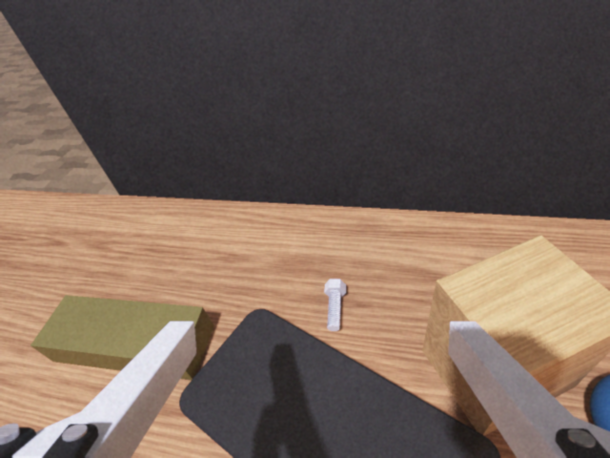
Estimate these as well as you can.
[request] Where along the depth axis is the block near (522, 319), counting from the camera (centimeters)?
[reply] Close to 15.5 centimeters.
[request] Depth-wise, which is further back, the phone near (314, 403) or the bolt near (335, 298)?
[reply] The bolt is farther.
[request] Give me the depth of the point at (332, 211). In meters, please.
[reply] Approximately 0.319 meters.
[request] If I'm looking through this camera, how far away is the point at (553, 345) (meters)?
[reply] It's about 0.146 meters away.
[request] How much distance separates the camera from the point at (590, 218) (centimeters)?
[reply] I'd estimate 68.3 centimeters.
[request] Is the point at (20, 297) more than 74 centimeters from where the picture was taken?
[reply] No.
